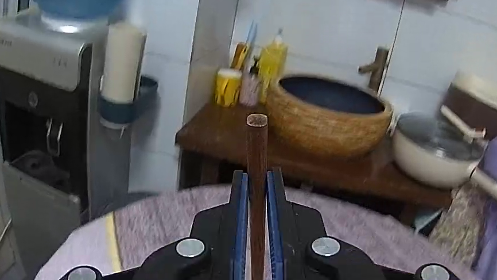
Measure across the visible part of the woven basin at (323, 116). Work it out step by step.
Actual span ~ 34.6 cm
Edges: (267, 102), (386, 132)
Apparent span = sqrt((386 - 267)**2 + (132 - 102)**2) = 123 px
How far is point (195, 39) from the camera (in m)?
0.937
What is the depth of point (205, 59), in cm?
105.8
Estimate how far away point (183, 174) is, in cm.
104.5
